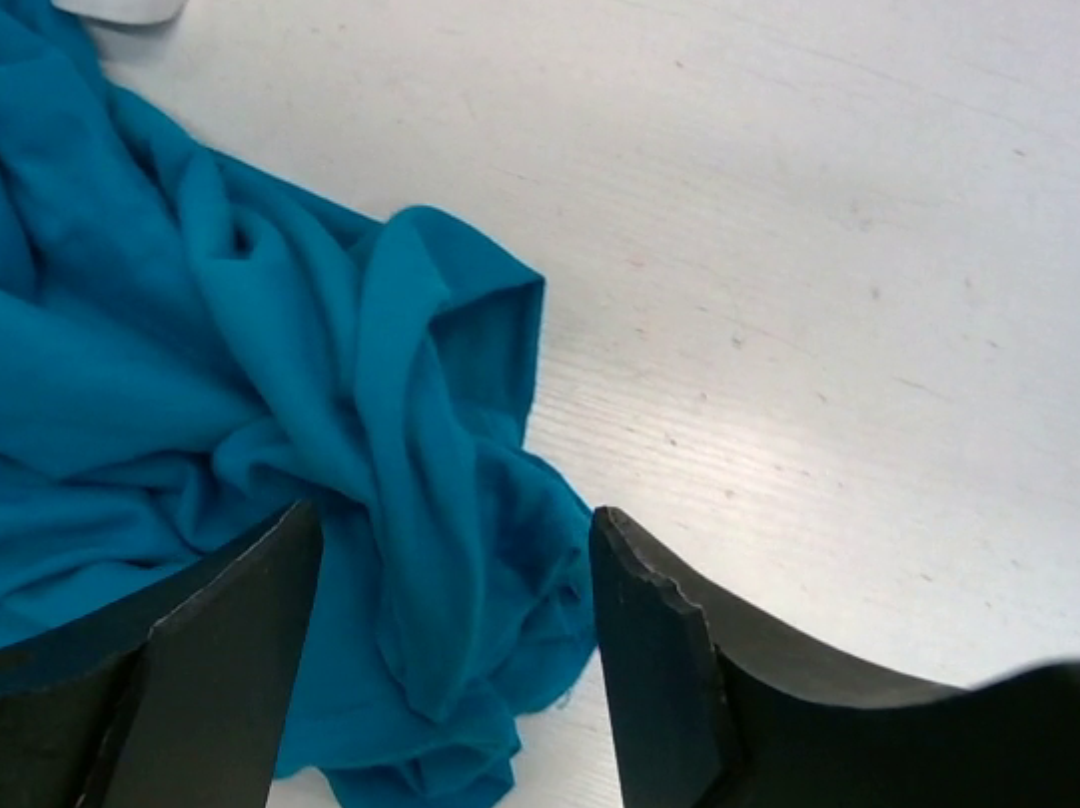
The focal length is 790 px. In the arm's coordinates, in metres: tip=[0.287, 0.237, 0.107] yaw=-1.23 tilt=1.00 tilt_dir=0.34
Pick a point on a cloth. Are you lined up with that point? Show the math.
Cloth: pixel (122, 346)
Going straight down, the gripper lands at: (457, 525)
Error right in the picture ≈ -0.090 m
Error up in the picture ≈ 0.046 m
Picture right, in the arm's axes = (cos(yaw), sin(yaw)) = (cos(-1.23), sin(-1.23)) = (0.334, -0.942)
Picture up, in the arm's axes = (-sin(yaw), cos(yaw)) = (0.942, 0.334)
Move = error right × picture right + error up × picture up = -0.090 × (0.334, -0.942) + 0.046 × (0.942, 0.334) = (0.013, 0.100) m
Goal = tip + move = (0.287, 0.237) + (0.013, 0.100) = (0.300, 0.337) m
Distance to move = √(0.013² + 0.100²) = 0.101 m
Lined up (within 0.02 m)? 0.101 ≥ 0.02, so no
